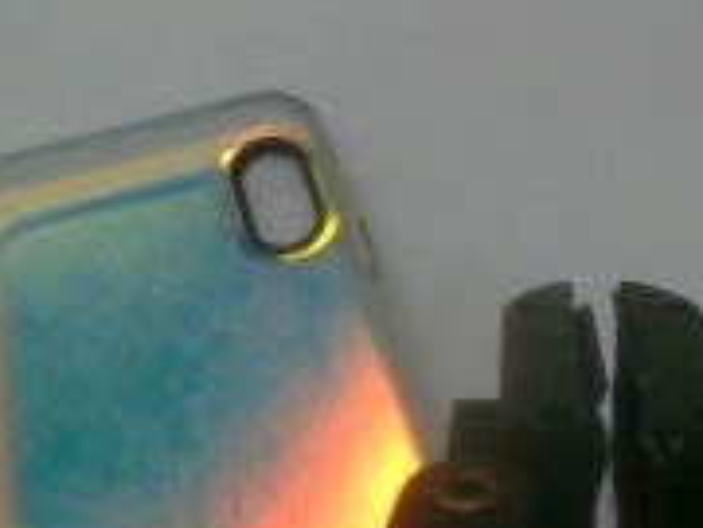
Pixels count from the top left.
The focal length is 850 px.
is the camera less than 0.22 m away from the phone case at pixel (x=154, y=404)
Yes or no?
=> yes
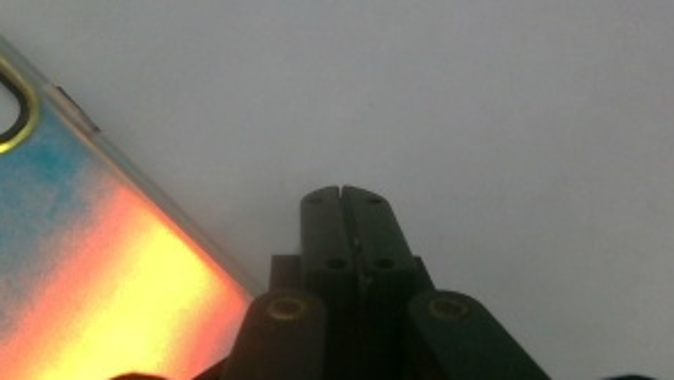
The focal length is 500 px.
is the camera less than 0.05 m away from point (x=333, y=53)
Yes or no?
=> no
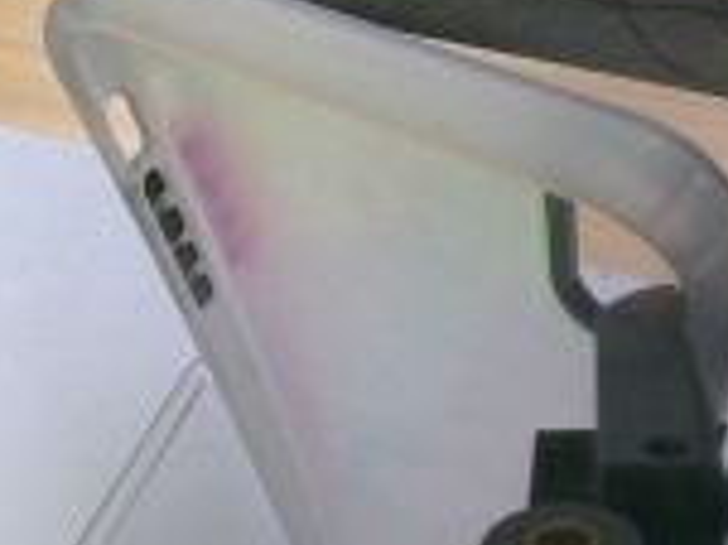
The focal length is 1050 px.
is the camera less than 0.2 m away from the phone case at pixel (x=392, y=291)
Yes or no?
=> yes
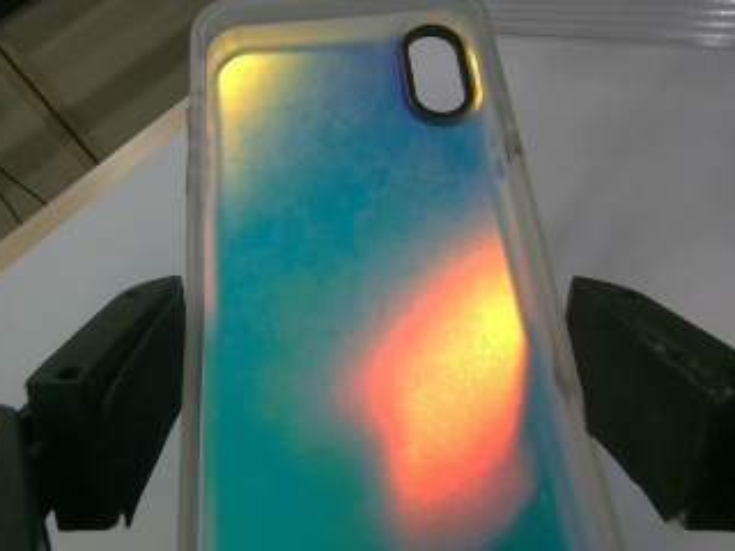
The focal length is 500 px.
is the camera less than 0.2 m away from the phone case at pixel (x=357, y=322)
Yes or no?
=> yes
